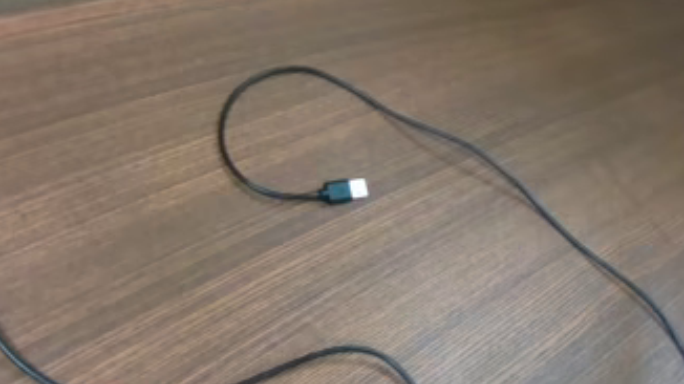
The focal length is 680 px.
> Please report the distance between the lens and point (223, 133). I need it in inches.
18.0 inches.
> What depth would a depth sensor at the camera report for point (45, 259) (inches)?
14.6 inches.
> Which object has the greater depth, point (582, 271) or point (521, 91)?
Point (521, 91).
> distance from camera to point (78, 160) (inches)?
16.3 inches.
